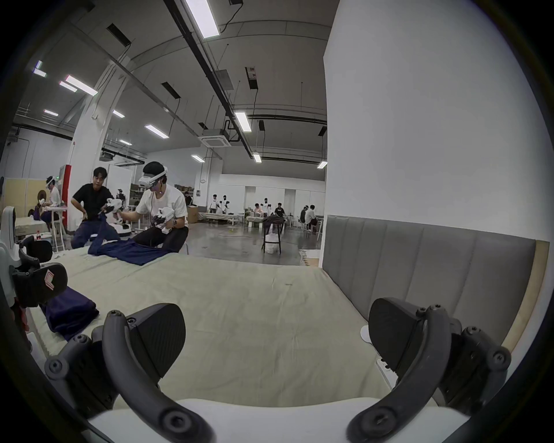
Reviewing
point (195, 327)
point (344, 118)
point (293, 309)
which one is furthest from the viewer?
point (344, 118)

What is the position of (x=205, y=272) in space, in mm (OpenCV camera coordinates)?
(-405, 287, 852)

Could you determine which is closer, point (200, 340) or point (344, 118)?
point (200, 340)

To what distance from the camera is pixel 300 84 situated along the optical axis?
4.30 meters

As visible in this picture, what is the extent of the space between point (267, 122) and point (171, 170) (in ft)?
19.26

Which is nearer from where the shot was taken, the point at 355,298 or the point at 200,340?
the point at 200,340

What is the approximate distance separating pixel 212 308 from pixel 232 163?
27.275 feet

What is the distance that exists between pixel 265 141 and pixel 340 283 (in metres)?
8.93

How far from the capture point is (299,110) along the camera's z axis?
5.36m

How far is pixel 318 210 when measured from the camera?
7827 mm

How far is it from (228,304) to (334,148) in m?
1.41

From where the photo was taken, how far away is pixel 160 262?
86.4 cm

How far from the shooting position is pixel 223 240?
4.11 metres

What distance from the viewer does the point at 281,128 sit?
24.293 ft

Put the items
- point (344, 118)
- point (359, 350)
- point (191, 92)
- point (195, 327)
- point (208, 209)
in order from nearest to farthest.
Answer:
point (359, 350) → point (195, 327) → point (344, 118) → point (191, 92) → point (208, 209)

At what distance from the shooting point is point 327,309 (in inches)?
23.20

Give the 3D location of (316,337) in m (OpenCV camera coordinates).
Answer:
(0.125, 0.363, 0.423)

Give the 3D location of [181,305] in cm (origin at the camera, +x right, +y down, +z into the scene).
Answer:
(-36.1, 31.7, 50.4)

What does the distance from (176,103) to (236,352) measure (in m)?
8.19

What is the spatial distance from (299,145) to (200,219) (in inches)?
260.64

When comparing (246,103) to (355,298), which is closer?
(355,298)

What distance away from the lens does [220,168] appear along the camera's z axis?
7.82 meters

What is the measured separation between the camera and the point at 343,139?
109.9 cm
